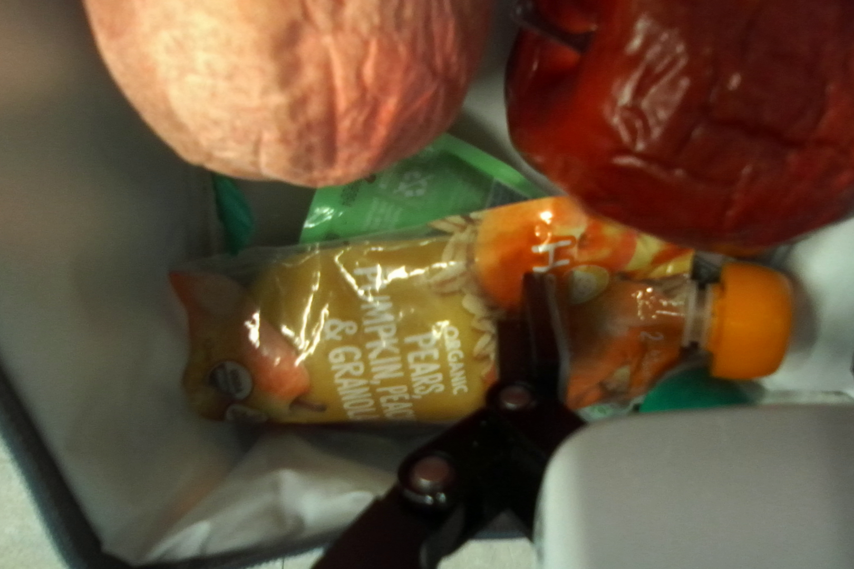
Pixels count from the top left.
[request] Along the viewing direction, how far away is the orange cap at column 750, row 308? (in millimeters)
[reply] 147 mm.
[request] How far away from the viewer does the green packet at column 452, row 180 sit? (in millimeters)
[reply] 151 mm.
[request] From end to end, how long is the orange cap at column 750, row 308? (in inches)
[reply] 1.3 in.
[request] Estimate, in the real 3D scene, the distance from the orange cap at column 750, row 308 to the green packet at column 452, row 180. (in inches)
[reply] 3.4 in.
